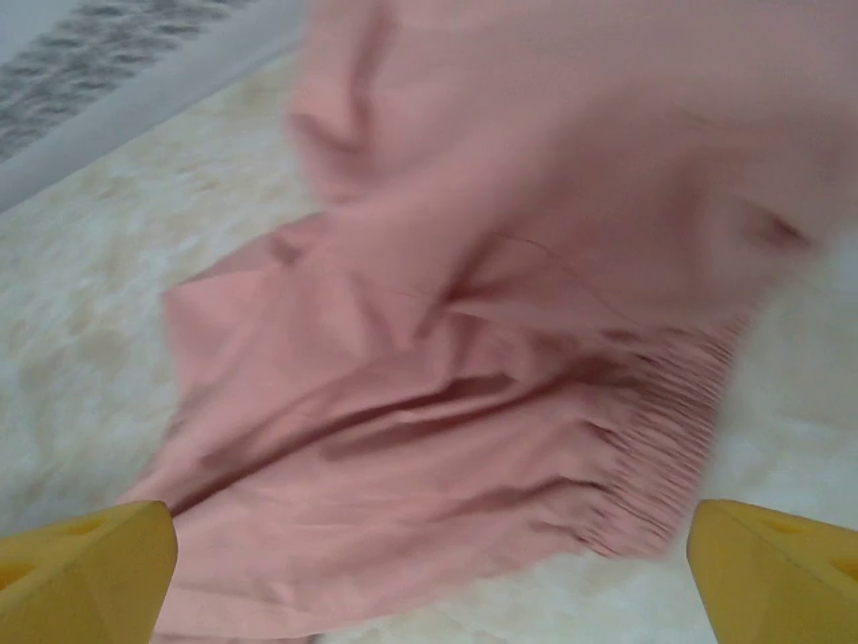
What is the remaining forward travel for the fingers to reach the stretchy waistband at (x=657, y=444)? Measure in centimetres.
9.8 centimetres more.

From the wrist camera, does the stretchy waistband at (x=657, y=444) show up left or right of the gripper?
The answer is right.

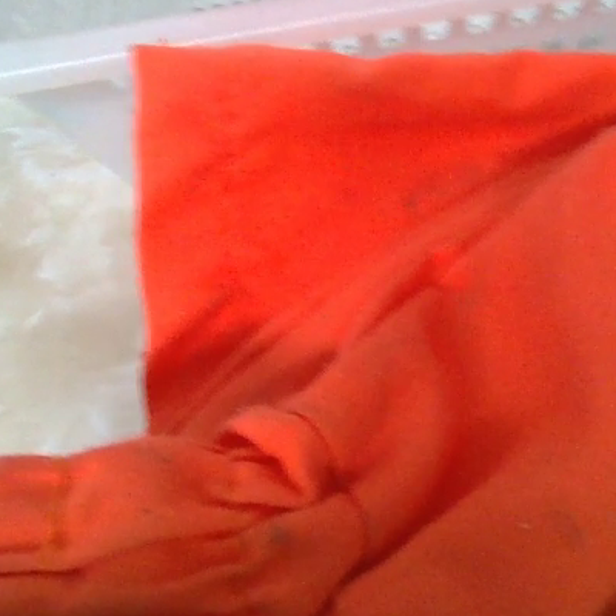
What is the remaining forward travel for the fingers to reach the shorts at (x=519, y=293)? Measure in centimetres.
1.7 centimetres more.

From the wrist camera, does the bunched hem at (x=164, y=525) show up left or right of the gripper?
The answer is left.

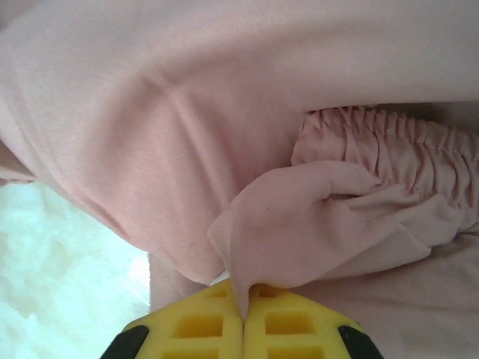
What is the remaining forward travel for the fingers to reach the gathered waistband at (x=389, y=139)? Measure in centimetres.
2.8 centimetres more.

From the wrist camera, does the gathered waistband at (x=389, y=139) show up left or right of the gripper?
The answer is right.

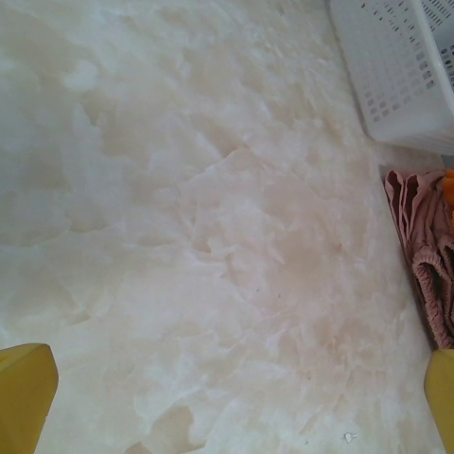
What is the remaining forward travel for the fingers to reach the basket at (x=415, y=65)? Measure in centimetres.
33.3 centimetres more.

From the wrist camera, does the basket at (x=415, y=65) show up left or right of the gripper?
The answer is right.

